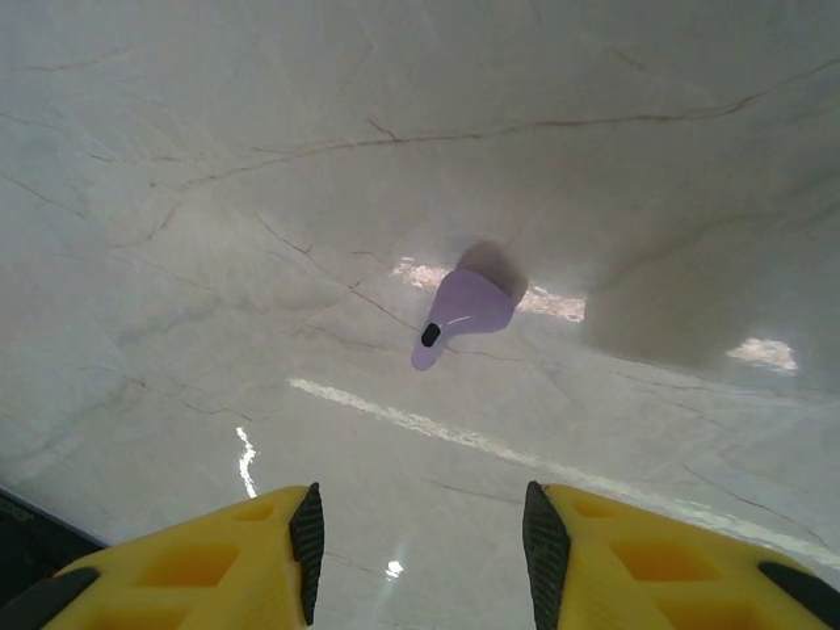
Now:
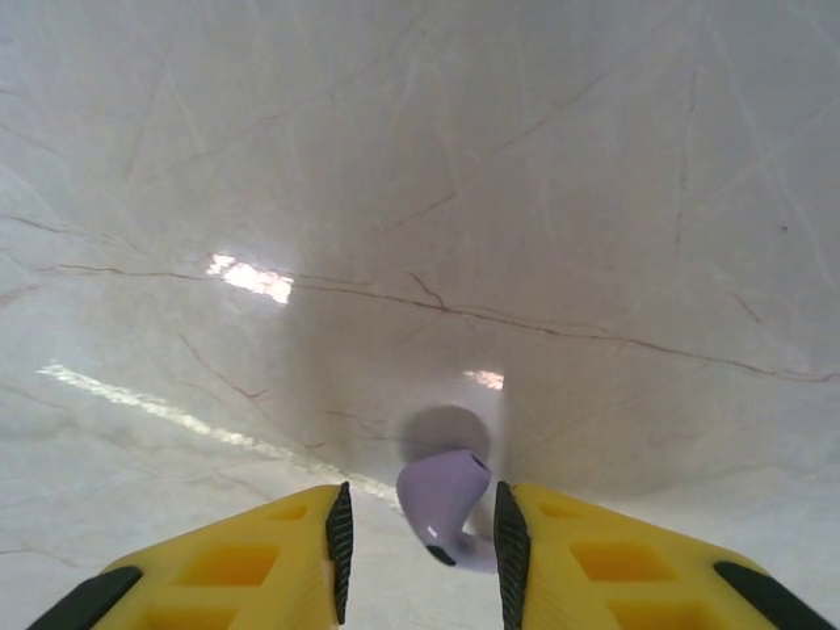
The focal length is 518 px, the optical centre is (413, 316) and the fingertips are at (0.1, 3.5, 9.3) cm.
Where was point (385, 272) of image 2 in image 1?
[351, 124]
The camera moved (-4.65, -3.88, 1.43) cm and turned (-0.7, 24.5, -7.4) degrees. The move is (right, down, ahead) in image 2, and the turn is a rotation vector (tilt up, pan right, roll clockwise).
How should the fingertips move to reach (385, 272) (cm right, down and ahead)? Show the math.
Match in image 1: (351, 124)
Lens distortion: small
Corrected for the turn = (351, 124) rotated by (0.7, -24.5, 7.4) degrees = (130, 64)
Disparity in x = 130 - 385 = -255 px
Pixels from centre = 130 - 413 = -283 px
Depth = (focal length * move right - pixels from centre * move ahead) / disparity = (518 * (-4.65) - (-283) * 1.43) / (-255) = (-2408.7 - (-404.69)) / (-255) = -2004.01 / (-255) = 7.9 cm
Right of the camera = (x - centre x) * depth / focal length = (385 - 413) * 7.9 / 518 = -0.4 cm
Down from the camera = (y - centre y) * depth / focal length = (272 - 316) * 7.9 / 518 = -0.7 cm
Offset = (right, down, depth) - fingertips = (-0.4, -0.7, 7.9) - (0.1, 3.5, 9.3) = (-0.5, -4.2, -1.4) cm
Between the fingers? no
